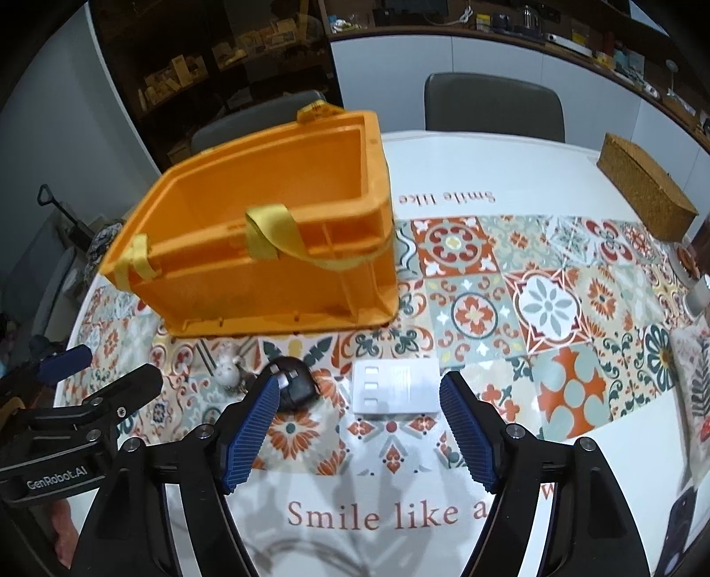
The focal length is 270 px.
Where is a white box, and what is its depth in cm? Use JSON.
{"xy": [395, 386], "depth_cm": 22.0}
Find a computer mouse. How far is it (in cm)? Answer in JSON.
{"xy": [295, 384], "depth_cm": 22.4}
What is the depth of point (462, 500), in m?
0.172
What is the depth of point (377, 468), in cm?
19.9
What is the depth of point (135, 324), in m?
0.332
